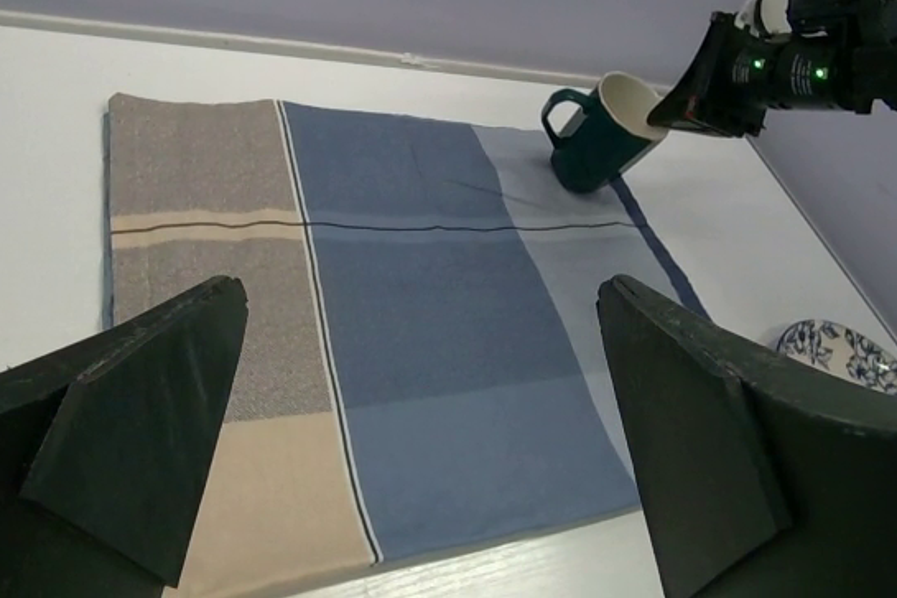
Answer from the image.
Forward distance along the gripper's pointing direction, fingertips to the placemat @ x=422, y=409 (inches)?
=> approximately 4.1 inches
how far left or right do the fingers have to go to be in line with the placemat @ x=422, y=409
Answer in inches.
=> left 0.5 inches
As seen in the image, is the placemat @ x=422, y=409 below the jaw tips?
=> yes
